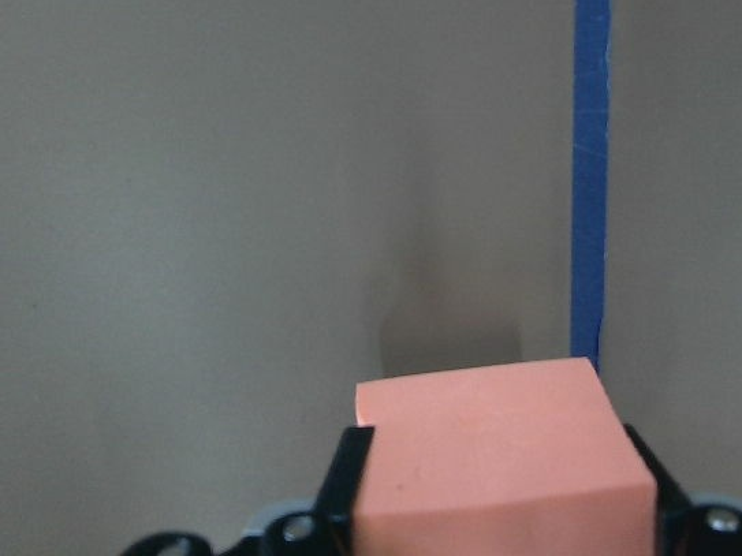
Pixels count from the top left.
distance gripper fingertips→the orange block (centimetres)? about 2.6 centimetres
